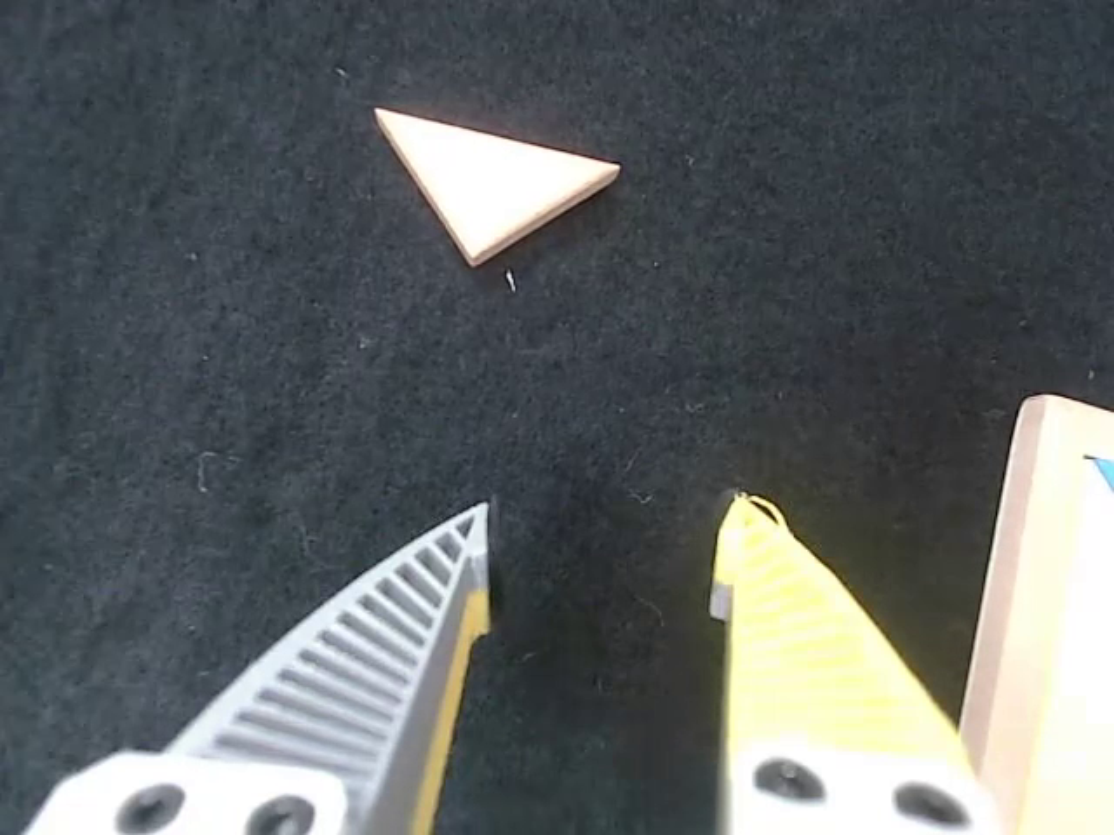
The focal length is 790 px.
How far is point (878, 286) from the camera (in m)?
0.17
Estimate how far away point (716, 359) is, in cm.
16.3
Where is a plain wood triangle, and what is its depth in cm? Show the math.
Pixel: (496, 174)
Edges: (468, 263), (498, 135)
Size in the image = √((498 - 468)² + (263 - 135)²) = 131 px
True size ≈ 2.6 cm
Depth = focal length × true size / size in the image = 790 × 2.6 / 131 = 15.7 cm
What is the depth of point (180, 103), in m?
0.16
